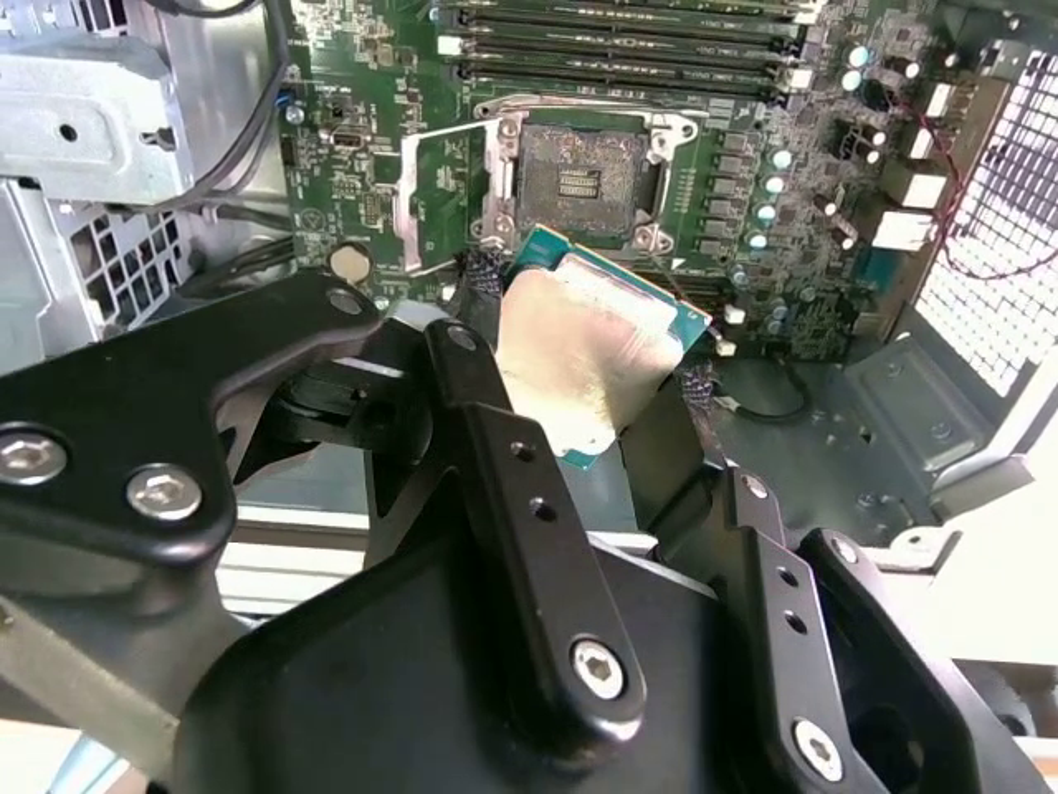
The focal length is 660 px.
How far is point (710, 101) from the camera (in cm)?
29.3
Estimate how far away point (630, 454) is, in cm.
15.2
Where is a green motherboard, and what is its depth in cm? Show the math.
Position in the image: (652, 131)
Edges: (288, 180), (876, 180)
Size in pixels = 876 - 288 = 588 px
Real size ≈ 28.4 cm
Depth = focal length · real size / size in pixels = 660 · 28.4 / 588 = 31.9 cm
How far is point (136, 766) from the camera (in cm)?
6.0
